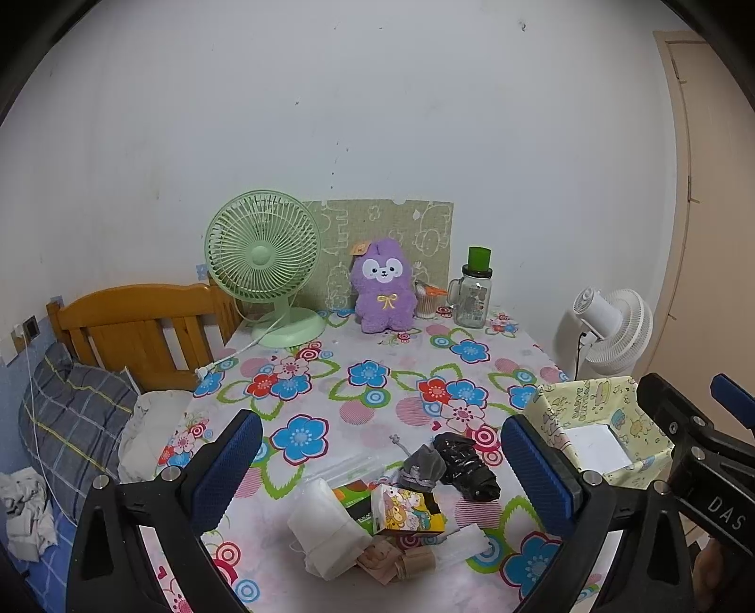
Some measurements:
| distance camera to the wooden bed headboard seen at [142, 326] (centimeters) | 68 |
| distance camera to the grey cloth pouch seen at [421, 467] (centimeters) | 29 |
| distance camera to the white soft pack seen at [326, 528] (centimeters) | 22 |
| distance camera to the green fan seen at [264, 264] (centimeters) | 47 |
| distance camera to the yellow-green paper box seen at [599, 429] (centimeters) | 35 |
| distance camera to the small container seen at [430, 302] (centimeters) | 70 |
